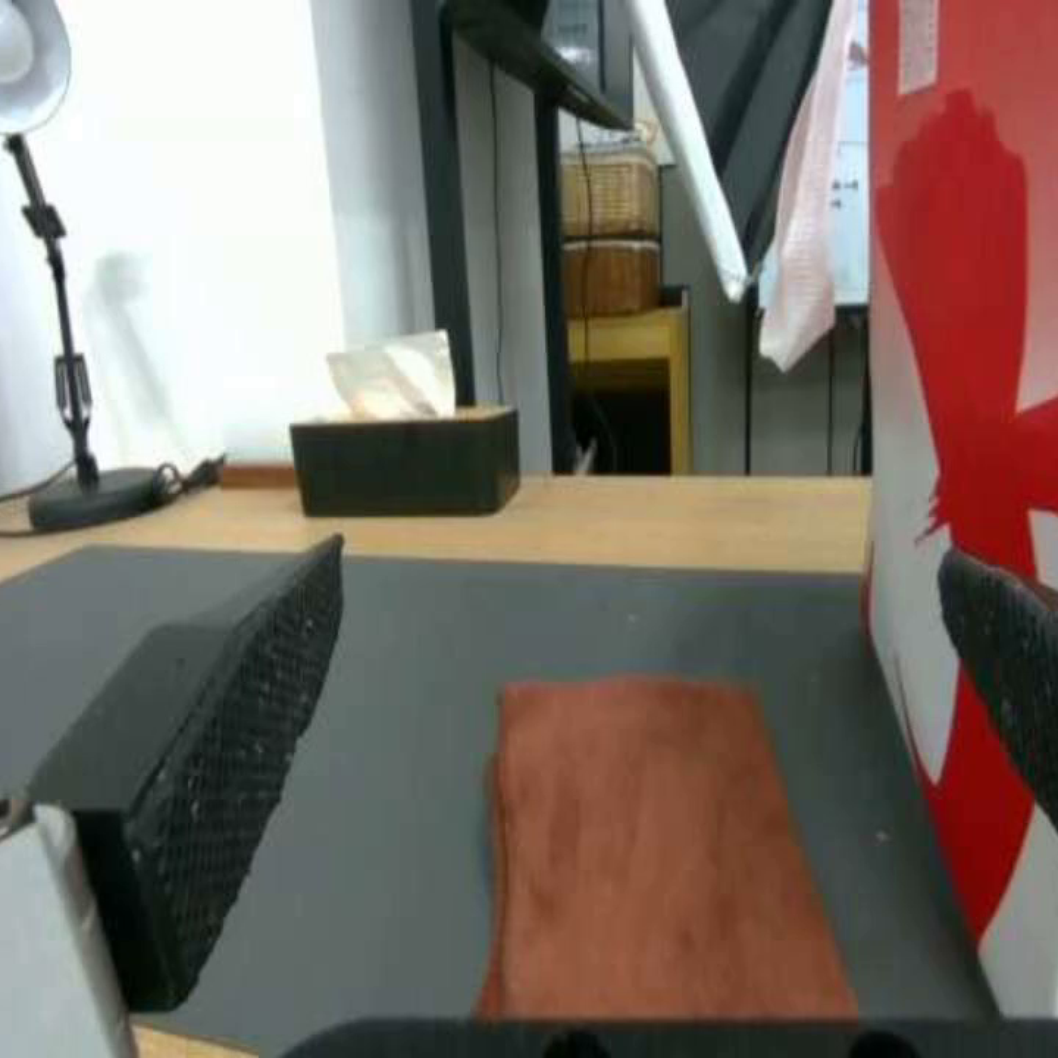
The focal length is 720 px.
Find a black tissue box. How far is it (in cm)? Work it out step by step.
Location: (397, 465)
Edges: (295, 470), (517, 458)
Apparent size = √((517 - 295)² + (470 - 458)²) = 222 px
True size ≈ 24.2 cm
Depth = focal length × true size / apparent size = 720 × 24.2 / 222 = 78.5 cm
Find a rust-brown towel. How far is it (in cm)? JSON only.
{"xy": [657, 891], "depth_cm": 23.8}
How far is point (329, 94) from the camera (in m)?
0.882
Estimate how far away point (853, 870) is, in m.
0.278
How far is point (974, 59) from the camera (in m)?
0.211
